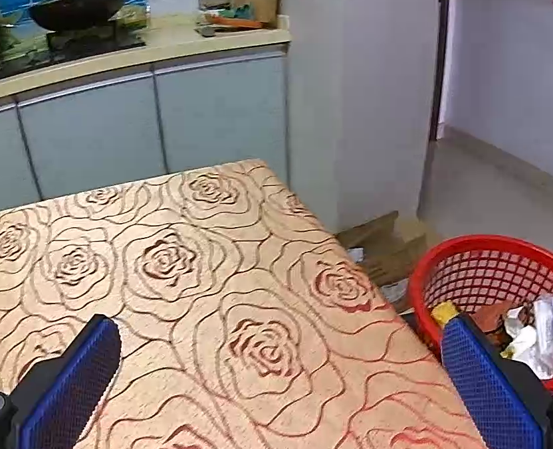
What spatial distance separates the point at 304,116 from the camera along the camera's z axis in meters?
1.126

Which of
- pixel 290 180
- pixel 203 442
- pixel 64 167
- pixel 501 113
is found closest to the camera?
pixel 203 442

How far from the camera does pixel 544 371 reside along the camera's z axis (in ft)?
1.007

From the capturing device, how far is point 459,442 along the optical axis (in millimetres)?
219

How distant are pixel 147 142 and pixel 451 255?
2.835 ft

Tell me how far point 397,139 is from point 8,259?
98.2 centimetres

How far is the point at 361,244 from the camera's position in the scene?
47.15 inches

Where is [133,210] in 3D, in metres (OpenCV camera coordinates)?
(-0.172, -0.016, 0.473)

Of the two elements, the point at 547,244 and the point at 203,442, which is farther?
the point at 547,244

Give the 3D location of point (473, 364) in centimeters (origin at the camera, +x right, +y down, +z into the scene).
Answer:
(4.9, 3.5, 8.9)

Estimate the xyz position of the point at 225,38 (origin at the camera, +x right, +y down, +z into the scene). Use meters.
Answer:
(-0.135, -0.489, 1.000)

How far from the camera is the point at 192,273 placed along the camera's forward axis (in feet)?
1.219

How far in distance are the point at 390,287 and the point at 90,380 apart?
1115 millimetres

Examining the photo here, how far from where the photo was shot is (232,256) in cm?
39.3

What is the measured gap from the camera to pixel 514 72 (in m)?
1.804

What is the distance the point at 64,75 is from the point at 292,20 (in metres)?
0.619

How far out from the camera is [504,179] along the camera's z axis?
6.336 feet

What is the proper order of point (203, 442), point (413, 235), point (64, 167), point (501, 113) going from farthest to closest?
point (501, 113) → point (413, 235) → point (64, 167) → point (203, 442)

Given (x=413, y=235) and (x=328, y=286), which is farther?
(x=413, y=235)

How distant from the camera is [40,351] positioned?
0.287 m

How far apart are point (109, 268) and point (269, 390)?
20.7cm

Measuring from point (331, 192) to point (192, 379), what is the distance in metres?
0.902

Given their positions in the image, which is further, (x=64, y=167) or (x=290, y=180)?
(x=290, y=180)
